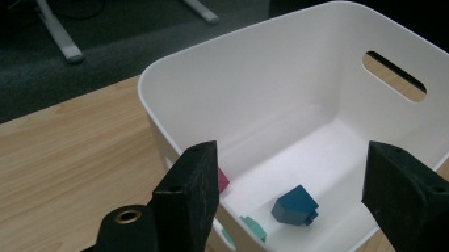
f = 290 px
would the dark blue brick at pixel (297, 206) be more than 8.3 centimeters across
Nope.

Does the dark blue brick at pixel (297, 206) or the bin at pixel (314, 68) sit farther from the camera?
The bin, I'd say.

